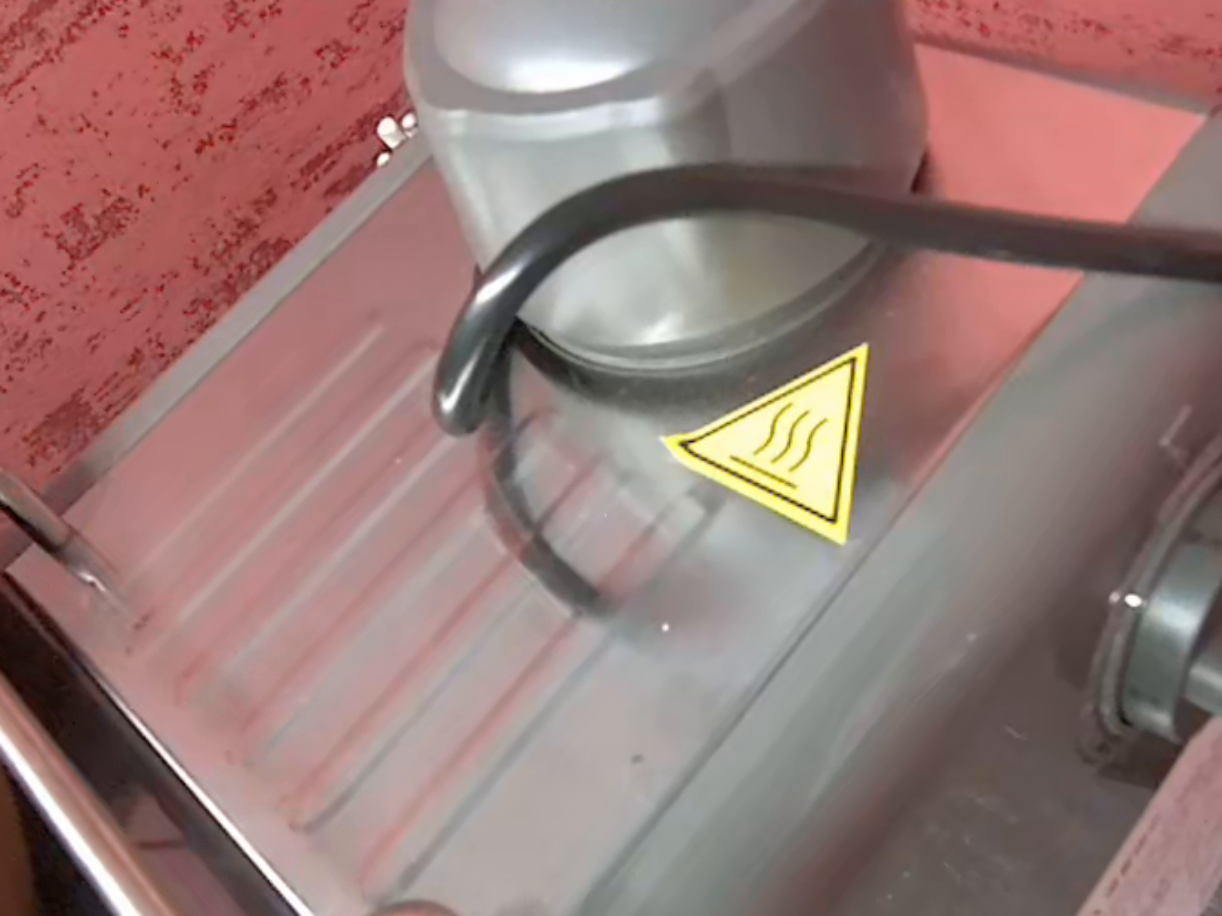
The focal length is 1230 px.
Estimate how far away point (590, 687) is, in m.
0.16
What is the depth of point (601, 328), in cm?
18.1
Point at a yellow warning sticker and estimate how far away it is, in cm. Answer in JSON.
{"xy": [778, 450], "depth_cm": 17.3}
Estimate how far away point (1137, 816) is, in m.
0.23
